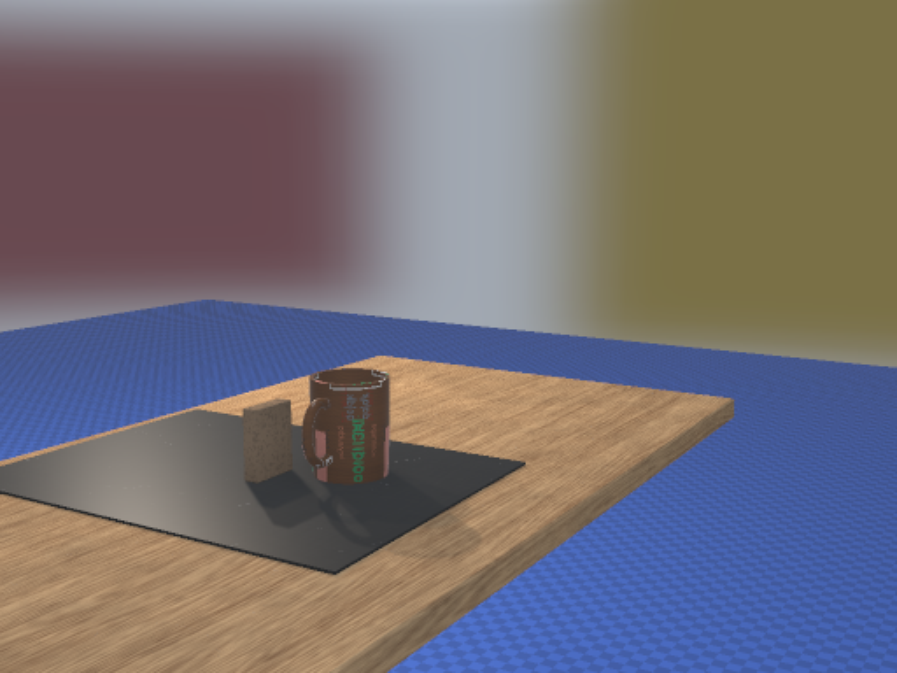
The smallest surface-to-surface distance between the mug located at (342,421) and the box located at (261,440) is 20 mm.
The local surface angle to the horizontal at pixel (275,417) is 90 degrees.
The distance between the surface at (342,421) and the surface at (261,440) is 80 mm.
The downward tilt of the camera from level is 10 degrees.
